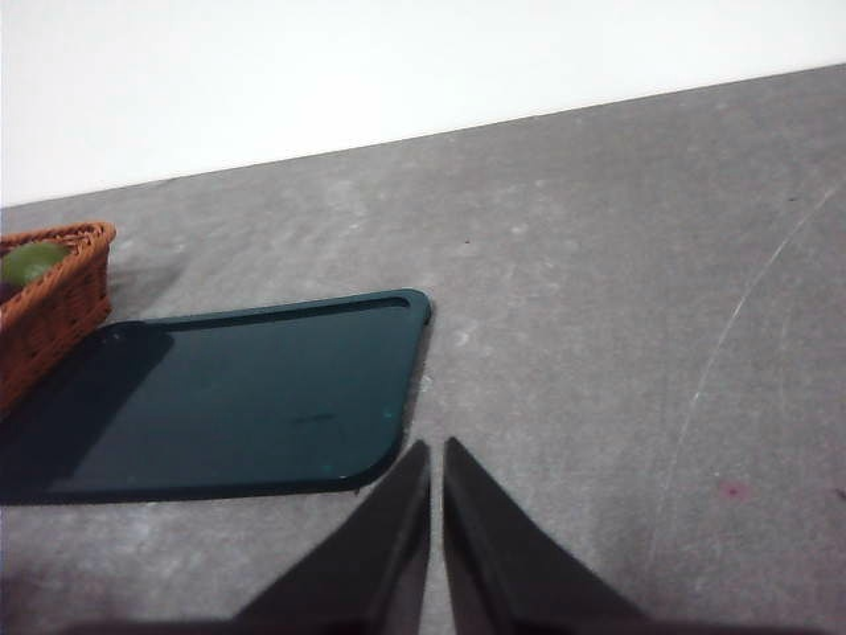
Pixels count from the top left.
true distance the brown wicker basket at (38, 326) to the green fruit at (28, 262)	6.1 cm
